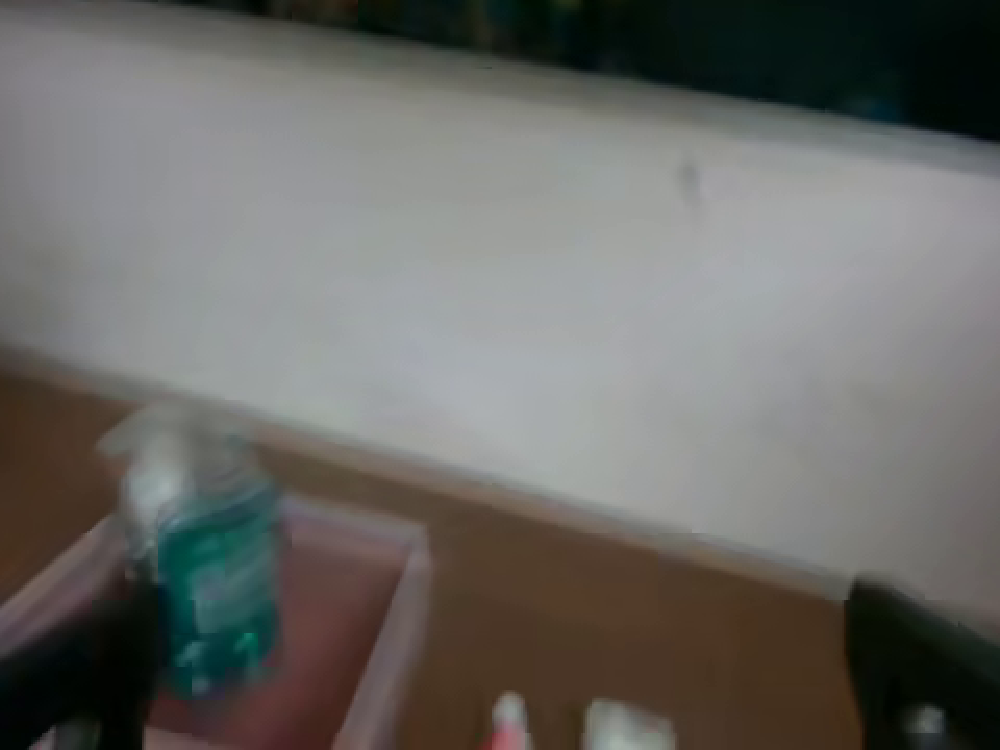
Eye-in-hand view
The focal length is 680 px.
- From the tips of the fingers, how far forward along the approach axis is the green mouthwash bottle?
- Looks like 24 cm.
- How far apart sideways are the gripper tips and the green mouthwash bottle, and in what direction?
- Probably 17 cm to the left.
